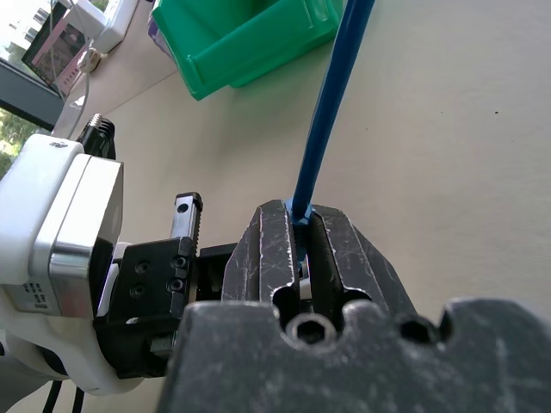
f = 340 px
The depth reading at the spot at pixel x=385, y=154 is 163 mm.
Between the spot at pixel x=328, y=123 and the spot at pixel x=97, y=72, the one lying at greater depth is the spot at pixel x=97, y=72.
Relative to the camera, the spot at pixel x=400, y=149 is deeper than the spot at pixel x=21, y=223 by 76 mm.
